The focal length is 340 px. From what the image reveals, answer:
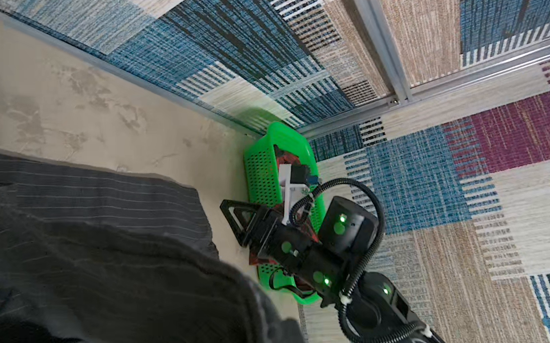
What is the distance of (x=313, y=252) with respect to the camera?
0.49m

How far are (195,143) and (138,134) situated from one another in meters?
0.14

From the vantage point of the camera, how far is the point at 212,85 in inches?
26.23

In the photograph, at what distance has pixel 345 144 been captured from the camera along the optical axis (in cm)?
92.0

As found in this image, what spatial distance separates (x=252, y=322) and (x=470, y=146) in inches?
32.22

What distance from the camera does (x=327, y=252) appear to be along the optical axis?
1.587 ft

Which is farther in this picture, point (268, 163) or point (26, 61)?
point (268, 163)

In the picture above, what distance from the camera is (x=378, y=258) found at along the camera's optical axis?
840 millimetres

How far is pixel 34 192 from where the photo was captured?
1.211 feet

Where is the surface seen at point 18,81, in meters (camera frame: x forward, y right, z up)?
(0.385, -0.303, 0.100)

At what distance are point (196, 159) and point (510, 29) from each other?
651 mm

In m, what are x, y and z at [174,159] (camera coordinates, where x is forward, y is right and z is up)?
(0.588, -0.178, 0.022)

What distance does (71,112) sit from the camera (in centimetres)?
43.6

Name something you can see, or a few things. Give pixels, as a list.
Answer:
- cloth [72, 272]

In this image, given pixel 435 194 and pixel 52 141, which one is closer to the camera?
pixel 52 141

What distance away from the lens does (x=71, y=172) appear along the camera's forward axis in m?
0.41

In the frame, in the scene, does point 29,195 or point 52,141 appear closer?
point 29,195

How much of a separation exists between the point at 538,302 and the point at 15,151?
2.966 feet
